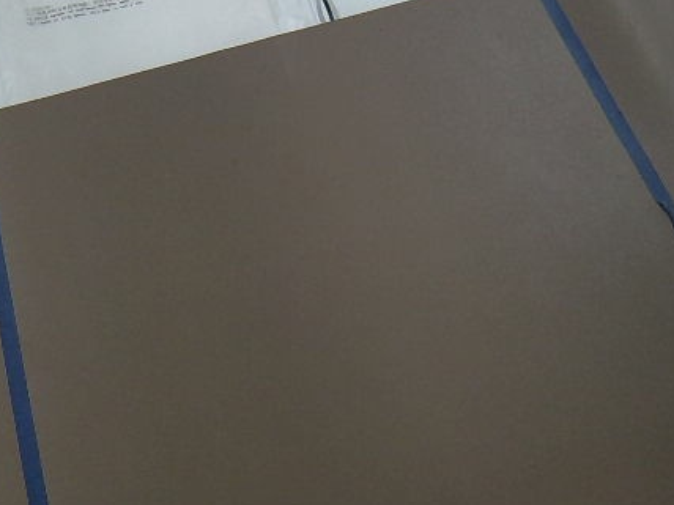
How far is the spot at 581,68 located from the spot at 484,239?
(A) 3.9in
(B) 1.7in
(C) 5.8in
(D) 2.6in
C
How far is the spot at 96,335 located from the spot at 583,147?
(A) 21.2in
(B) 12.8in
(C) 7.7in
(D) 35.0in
B
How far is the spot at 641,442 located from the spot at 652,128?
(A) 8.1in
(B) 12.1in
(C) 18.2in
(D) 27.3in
A
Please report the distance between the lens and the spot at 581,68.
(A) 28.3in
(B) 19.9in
B
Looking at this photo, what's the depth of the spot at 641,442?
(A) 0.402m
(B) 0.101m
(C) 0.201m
A
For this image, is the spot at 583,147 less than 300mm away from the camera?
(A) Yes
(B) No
B
